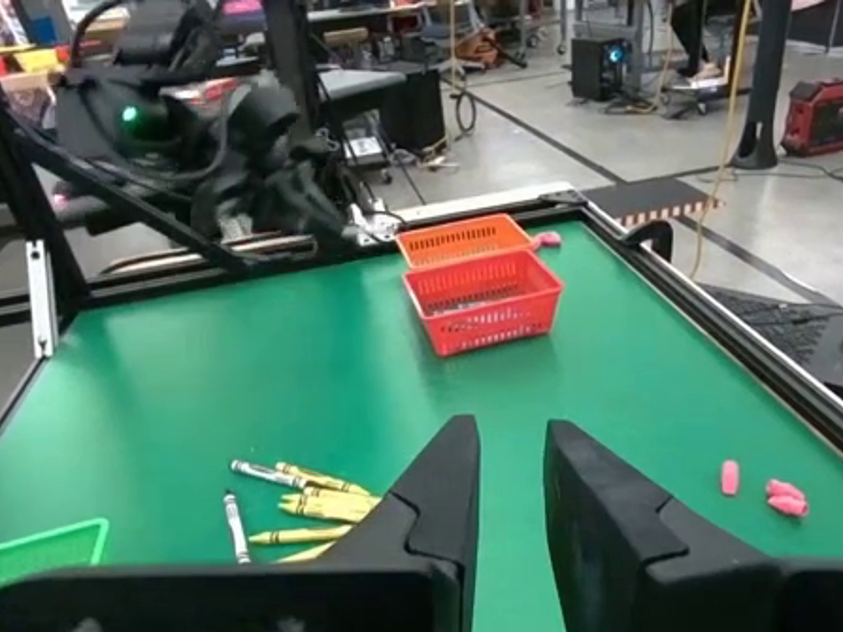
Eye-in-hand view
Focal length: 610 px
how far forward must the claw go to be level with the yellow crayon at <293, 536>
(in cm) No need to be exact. Around 28 centimetres to go.
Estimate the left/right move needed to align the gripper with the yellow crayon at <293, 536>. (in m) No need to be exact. For the yellow crayon at <293, 536>: 0.13 metres left.
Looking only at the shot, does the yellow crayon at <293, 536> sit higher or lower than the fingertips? The yellow crayon at <293, 536> is lower in the shot.
